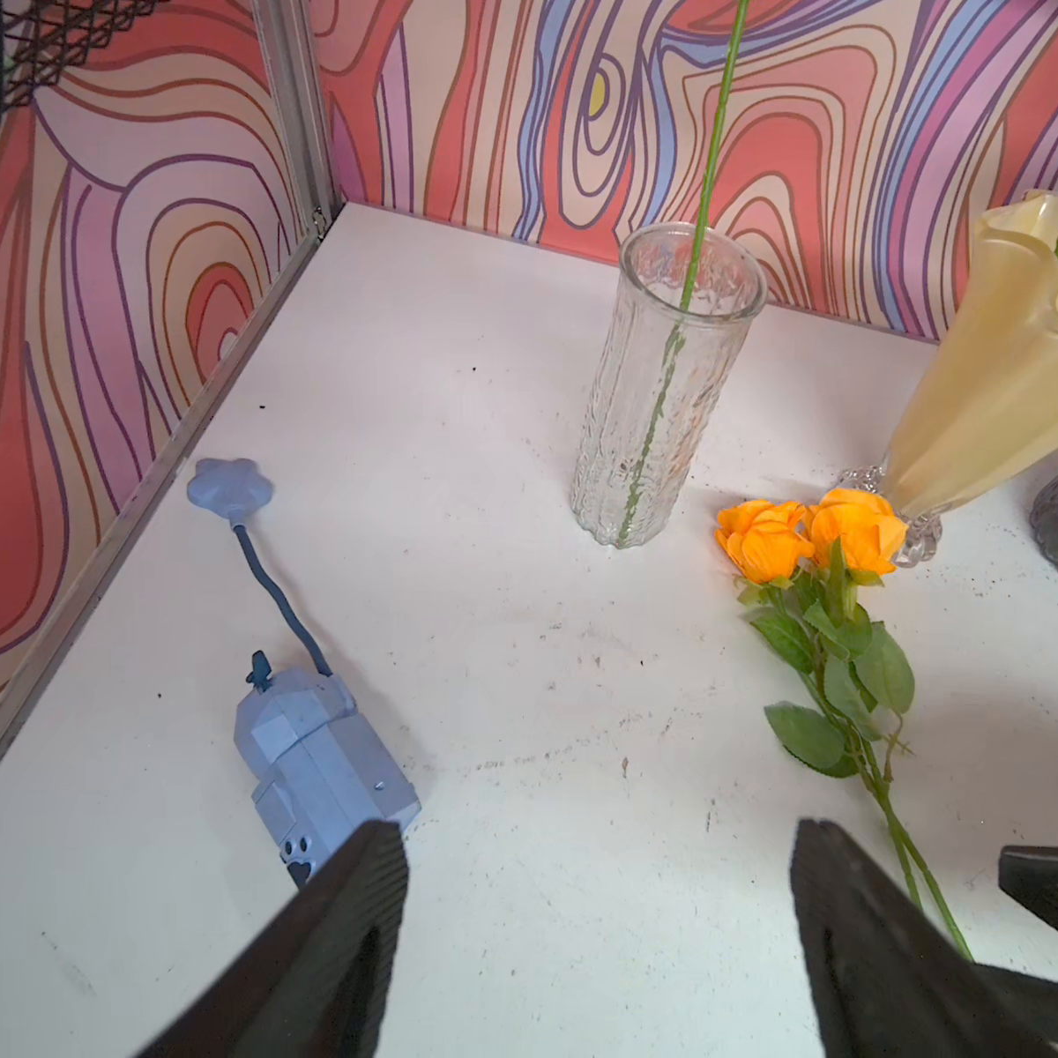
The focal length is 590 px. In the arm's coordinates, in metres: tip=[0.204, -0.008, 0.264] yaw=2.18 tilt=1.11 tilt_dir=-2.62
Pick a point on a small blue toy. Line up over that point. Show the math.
Small blue toy: pixel (329, 777)
Where the gripper would land: (503, 940)
Error right in the picture ~ -0.089 m
Error up in the picture ~ 0.056 m
Picture right, in the arm's axes = (cos(yaw), sin(yaw)) = (cos(2.18), sin(2.18)) = (-0.572, 0.820)
Picture up, in the arm's axes = (-sin(yaw), cos(yaw)) = (-0.820, -0.572)
Move = error right * picture right + error up * picture up = -0.089 * (-0.572, 0.820) + 0.056 * (-0.820, -0.572) = (0.005, -0.105) m
Goal = tip + move = (0.204, -0.008) + (0.005, -0.105) = (0.209, -0.113) m
Distance to move = sqrt(0.005**2 + (-0.105)**2) = 0.105 m
Lined up already (within 0.02 m)? 0.105 >= 0.02, so no
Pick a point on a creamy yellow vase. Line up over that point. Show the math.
Creamy yellow vase: pixel (1028, 376)
Where the gripper would land: (503, 940)
Error right in the picture ~ 0.250 m
Error up in the picture ~ 0.231 m
Picture right, in the arm's axes = (cos(yaw), sin(yaw)) = (cos(2.18), sin(2.18)) = (-0.572, 0.820)
Picture up, in the arm's axes = (-sin(yaw), cos(yaw)) = (-0.820, -0.572)
Move = error right * picture right + error up * picture up = 0.250 * (-0.572, 0.820) + 0.231 * (-0.820, -0.572) = (-0.332, 0.073) m
Goal = tip + move = (0.204, -0.008) + (-0.332, 0.073) = (-0.128, 0.065) m
Distance to move = sqrt((-0.332)**2 + 0.073**2) = 0.340 m
Lined up already (within 0.02 m)? 0.340 >= 0.02, so no
